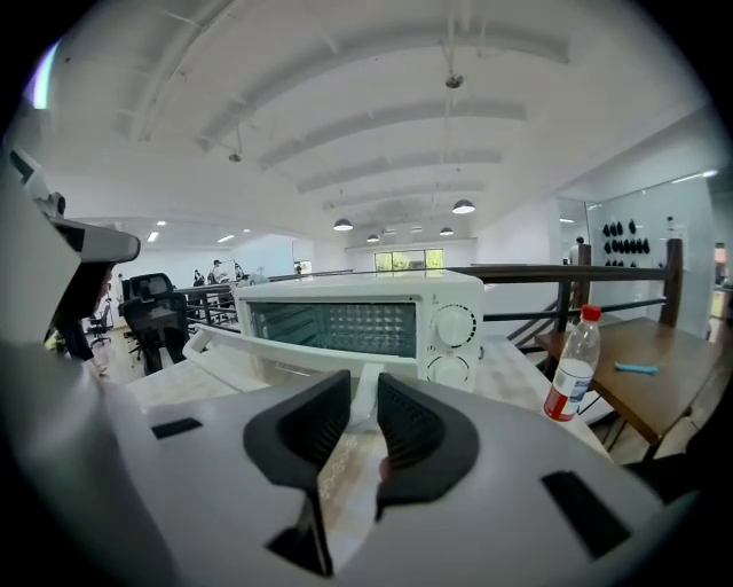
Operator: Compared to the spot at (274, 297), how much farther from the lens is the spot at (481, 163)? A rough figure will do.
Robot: approximately 2.8 m
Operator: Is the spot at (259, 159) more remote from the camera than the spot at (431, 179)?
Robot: no
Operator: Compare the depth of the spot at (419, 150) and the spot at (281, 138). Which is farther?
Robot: the spot at (419, 150)
